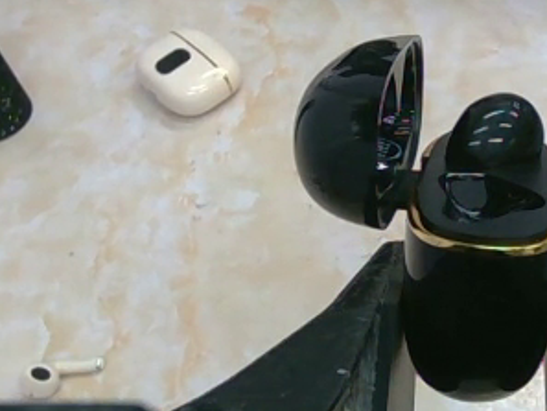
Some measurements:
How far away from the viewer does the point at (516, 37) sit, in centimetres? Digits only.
43.7
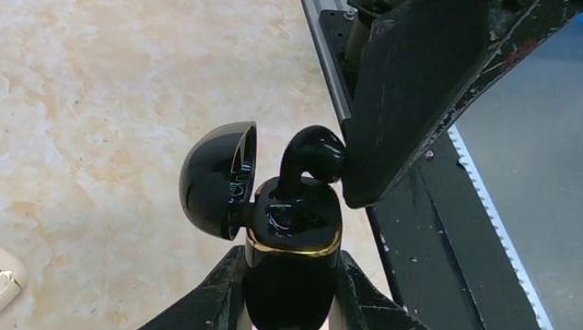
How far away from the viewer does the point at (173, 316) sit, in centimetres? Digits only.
8.9
